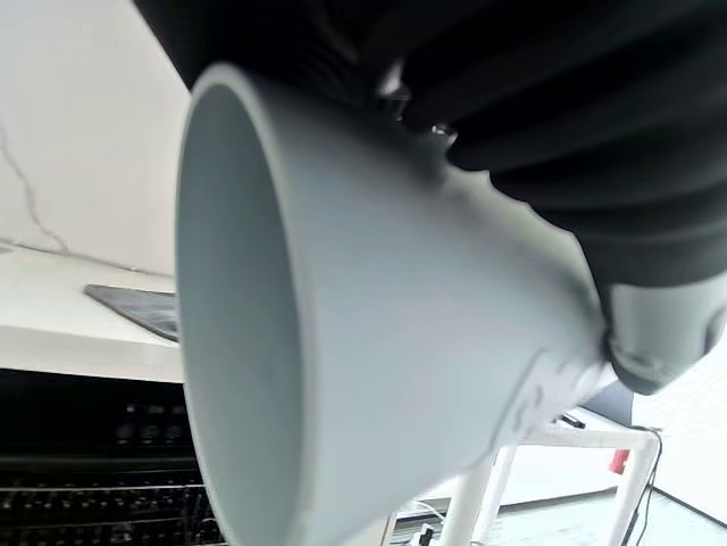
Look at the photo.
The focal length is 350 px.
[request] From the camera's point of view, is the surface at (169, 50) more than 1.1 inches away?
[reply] Yes.
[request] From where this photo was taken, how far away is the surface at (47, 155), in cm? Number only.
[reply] 73.0
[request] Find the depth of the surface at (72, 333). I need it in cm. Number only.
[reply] 34.7
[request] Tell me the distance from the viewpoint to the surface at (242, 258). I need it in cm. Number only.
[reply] 11.0
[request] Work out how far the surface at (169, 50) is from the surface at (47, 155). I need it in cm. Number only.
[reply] 95.1
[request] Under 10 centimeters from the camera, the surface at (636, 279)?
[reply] Yes.
